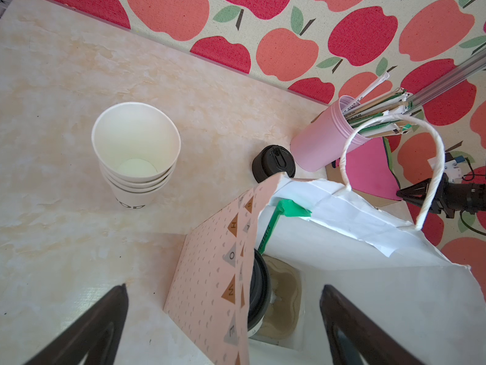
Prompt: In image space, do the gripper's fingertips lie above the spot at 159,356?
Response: yes

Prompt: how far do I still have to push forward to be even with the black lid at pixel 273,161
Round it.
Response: 13 inches

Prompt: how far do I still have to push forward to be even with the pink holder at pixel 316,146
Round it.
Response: 15 inches

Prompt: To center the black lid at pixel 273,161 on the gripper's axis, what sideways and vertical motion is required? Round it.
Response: right: 4 inches and down: 3 inches

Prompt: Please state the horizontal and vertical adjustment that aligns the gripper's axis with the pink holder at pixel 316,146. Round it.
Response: right: 8 inches and down: 3 inches

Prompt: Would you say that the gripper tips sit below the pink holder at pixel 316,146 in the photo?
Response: yes

